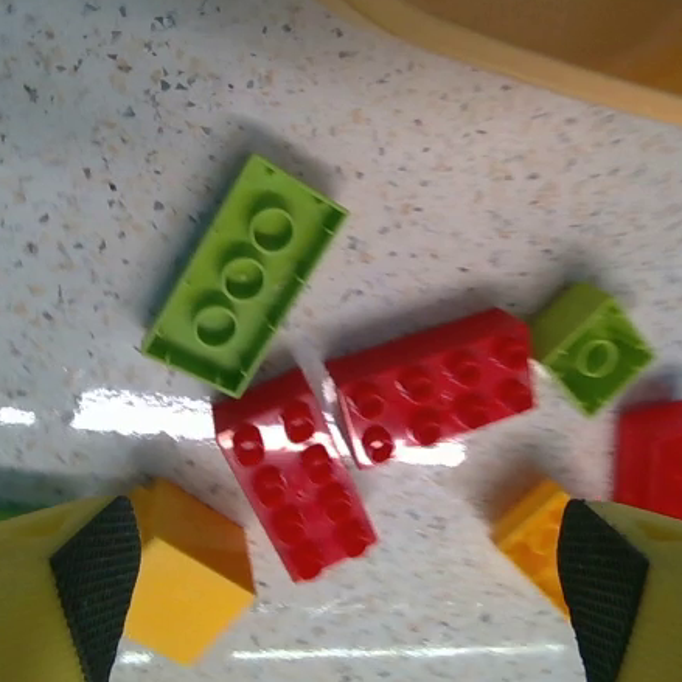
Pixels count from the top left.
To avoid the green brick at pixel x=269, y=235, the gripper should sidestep right.
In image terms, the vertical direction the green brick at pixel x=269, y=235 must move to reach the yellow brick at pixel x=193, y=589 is down.
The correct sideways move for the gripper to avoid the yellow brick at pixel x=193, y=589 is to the right.
